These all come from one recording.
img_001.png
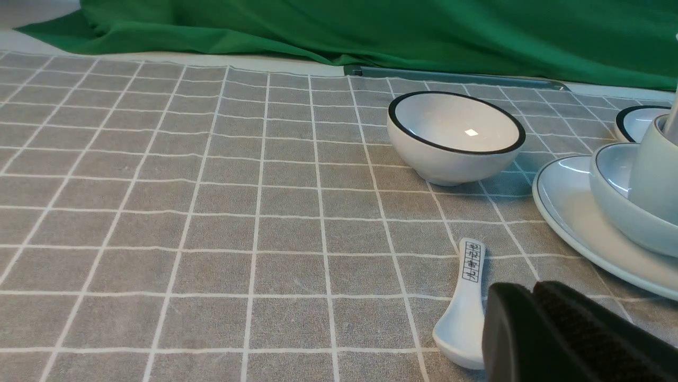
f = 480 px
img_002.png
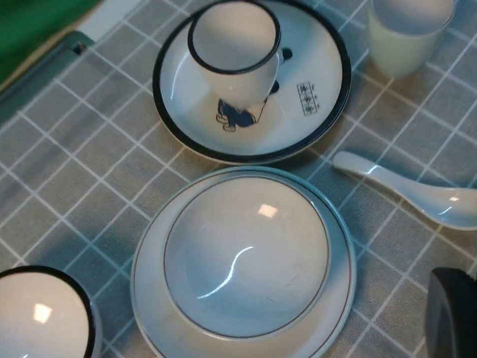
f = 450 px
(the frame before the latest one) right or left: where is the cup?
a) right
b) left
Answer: a
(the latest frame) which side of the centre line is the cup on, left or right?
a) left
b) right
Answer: b
